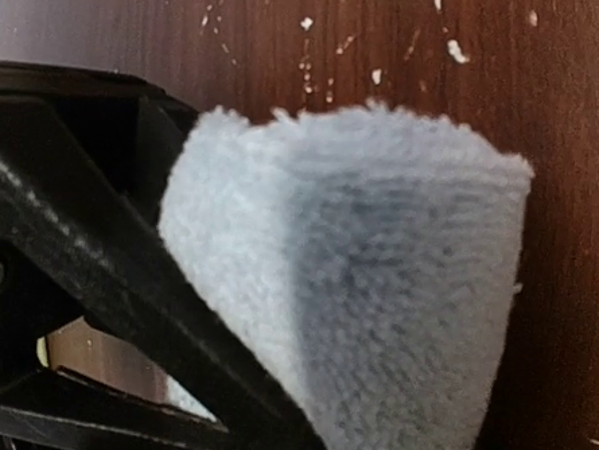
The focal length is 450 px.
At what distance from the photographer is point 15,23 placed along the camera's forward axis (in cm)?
36.0

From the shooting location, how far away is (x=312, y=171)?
55 millimetres

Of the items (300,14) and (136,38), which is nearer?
(300,14)

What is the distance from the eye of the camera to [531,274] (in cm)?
8.3

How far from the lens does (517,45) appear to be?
0.265 feet

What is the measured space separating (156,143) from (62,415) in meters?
0.07

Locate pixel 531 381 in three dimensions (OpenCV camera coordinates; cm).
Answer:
(4.9, 3.3, 8.3)

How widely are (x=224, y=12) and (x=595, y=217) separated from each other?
0.13 m

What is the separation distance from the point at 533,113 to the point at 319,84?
0.06 meters

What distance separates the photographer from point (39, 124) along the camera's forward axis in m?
0.06

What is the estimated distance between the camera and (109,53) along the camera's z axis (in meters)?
0.20

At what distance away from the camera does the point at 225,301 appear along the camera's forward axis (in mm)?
61

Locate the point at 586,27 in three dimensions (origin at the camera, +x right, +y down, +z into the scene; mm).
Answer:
(56, -38, 71)

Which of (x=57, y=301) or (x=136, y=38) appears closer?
(x=57, y=301)

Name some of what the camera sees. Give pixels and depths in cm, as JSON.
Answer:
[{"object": "light blue towel", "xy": [384, 284], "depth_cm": 5.9}]

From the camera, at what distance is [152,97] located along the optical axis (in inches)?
4.23

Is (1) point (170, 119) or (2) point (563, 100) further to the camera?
(1) point (170, 119)
